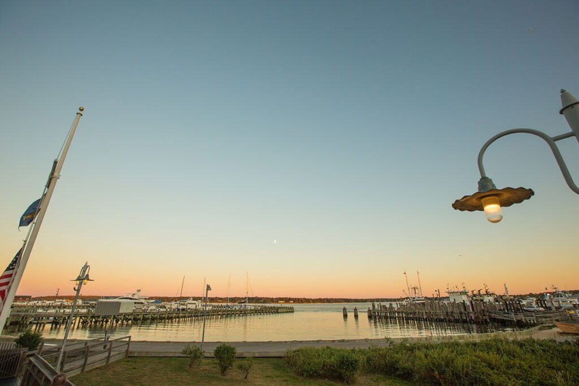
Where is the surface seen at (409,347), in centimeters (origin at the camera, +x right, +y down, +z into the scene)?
(710, 915, 1659)

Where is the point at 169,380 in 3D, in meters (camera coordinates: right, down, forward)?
(-5.38, 8.38, 12.59)

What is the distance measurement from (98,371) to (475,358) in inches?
691

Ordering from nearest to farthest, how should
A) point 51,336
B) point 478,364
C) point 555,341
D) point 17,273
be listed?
point 17,273 < point 478,364 < point 555,341 < point 51,336

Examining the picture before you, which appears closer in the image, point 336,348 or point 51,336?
point 336,348

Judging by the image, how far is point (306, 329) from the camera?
197 feet

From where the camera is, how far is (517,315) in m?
48.8

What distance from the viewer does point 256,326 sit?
211ft

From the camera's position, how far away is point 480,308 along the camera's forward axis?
5603cm

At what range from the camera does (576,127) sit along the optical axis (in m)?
3.73

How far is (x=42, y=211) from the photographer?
335 inches

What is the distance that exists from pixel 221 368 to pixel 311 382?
4.35 meters

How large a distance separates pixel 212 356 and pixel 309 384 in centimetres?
760

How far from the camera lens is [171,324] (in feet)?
212

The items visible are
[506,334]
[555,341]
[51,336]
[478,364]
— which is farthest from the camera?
[51,336]

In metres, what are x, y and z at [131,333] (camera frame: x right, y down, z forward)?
(-26.16, 23.21, 46.50)

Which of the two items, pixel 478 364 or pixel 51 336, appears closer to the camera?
pixel 478 364

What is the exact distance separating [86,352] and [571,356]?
71.9ft

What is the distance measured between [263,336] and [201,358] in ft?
114

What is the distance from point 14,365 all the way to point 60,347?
149 inches

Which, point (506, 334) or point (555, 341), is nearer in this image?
point (555, 341)

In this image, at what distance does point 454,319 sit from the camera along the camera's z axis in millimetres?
58438

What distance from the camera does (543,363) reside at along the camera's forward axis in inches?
461
